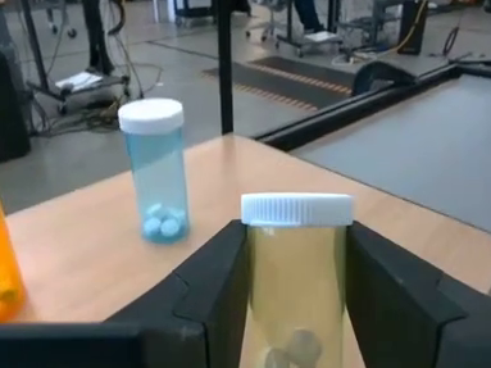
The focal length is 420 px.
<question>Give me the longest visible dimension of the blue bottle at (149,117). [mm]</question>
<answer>I'd put the blue bottle at (149,117) at 66 millimetres.</answer>
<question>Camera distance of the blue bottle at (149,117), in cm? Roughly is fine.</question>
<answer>I'd estimate 17 centimetres.</answer>
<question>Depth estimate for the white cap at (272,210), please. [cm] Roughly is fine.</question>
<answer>Maybe 9 centimetres.</answer>
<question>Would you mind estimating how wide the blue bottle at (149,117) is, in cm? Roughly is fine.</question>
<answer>Around 2 centimetres, I'd say.</answer>
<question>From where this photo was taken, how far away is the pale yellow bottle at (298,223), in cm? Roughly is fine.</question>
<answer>That's 9 centimetres.</answer>
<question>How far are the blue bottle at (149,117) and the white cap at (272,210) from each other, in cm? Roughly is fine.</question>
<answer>That's roughly 9 centimetres.</answer>
